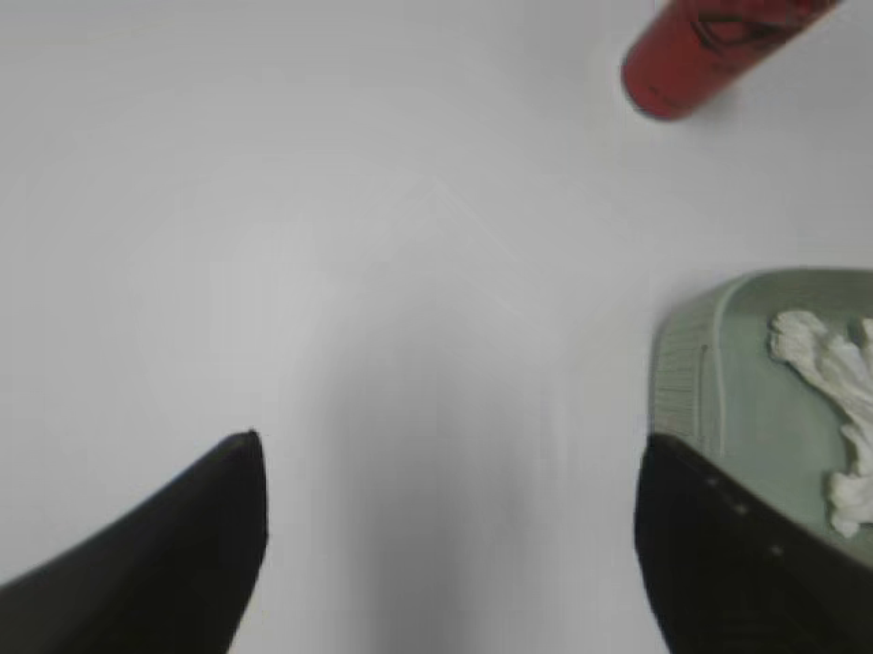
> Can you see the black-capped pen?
no
